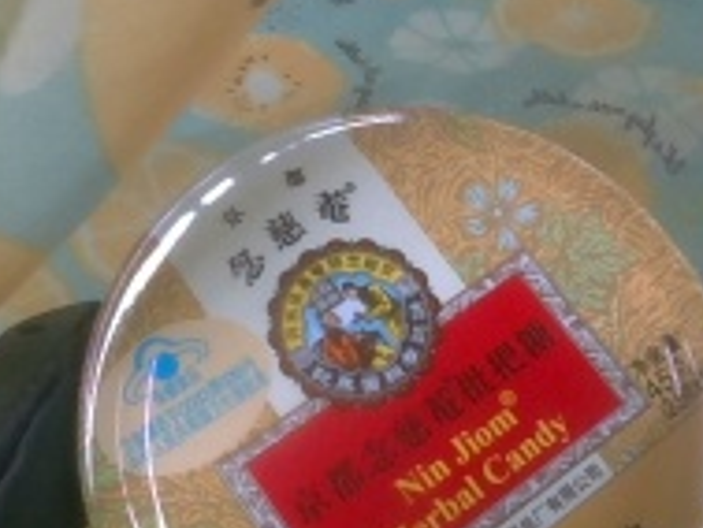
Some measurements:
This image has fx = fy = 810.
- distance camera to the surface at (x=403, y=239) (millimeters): 77
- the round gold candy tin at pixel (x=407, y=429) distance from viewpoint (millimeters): 71
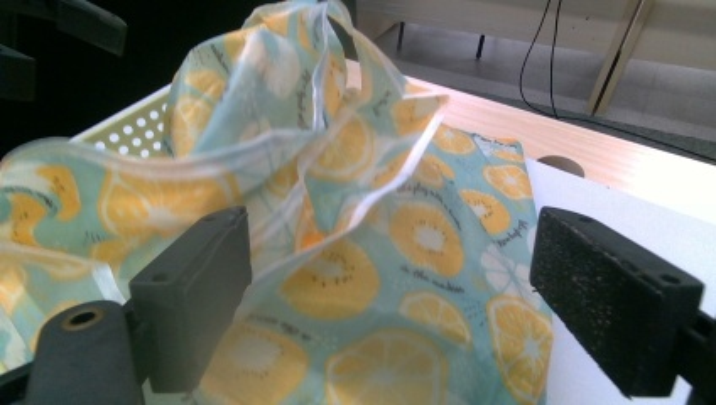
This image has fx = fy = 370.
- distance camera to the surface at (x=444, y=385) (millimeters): 156
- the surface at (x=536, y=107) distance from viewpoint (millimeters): 1438
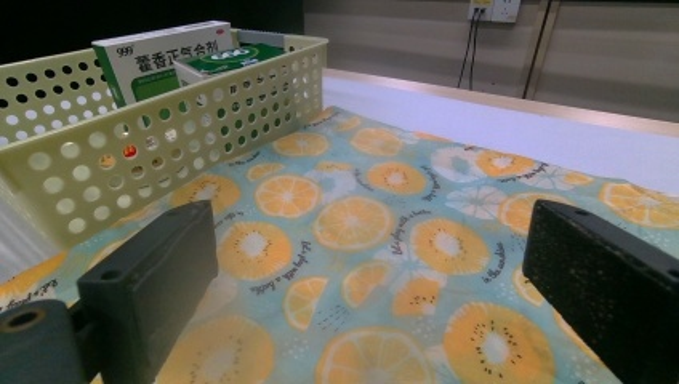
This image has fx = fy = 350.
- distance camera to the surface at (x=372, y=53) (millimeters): 1634
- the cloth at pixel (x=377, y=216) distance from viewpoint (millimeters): 237
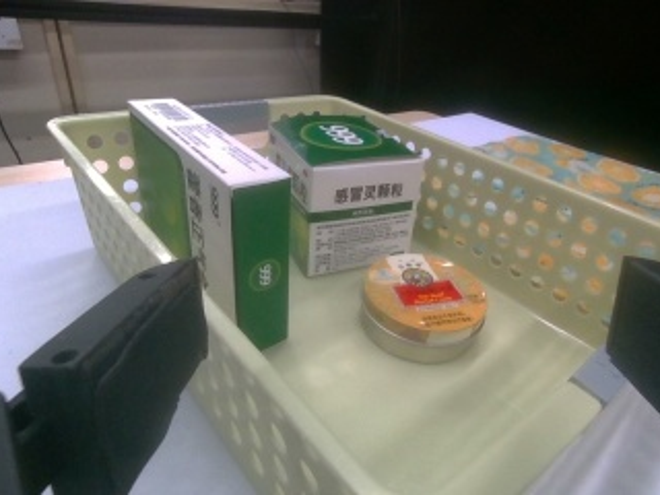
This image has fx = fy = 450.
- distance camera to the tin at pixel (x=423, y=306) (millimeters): 236
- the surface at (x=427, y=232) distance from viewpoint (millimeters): 324
